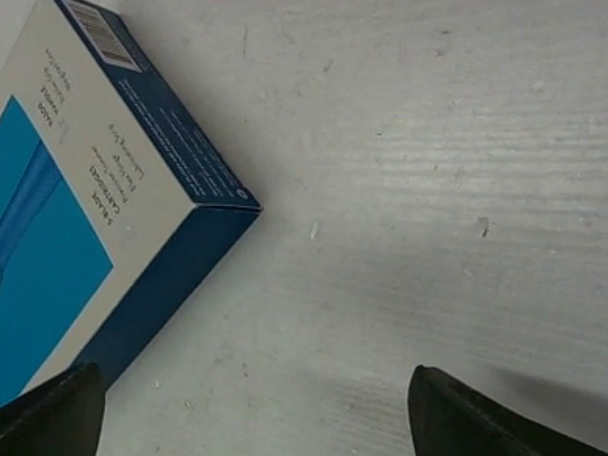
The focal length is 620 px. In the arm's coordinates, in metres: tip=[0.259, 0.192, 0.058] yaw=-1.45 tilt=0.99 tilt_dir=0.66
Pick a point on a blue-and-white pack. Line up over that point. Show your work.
Blue-and-white pack: at (90, 206)
Where the gripper would land: (355, 343)
Error right in the image ≈ -0.086 m
Error up in the image ≈ 0.044 m
Image right, in the arm's axes = (cos(yaw), sin(yaw)) = (cos(-1.45), sin(-1.45)) = (0.121, -0.993)
Image up, in the arm's axes = (-sin(yaw), cos(yaw)) = (0.993, 0.121)
Move = error right × image right + error up × image up = -0.086 × (0.121, -0.993) + 0.044 × (0.993, 0.121) = (0.033, 0.091) m
Target = tip + move = (0.259, 0.192) + (0.033, 0.091) = (0.292, 0.283) m
Length of the move = √(0.033² + 0.091²) = 0.097 m
Lined up to begin with (within 0.02 m)? 0.097 ≥ 0.02, so no
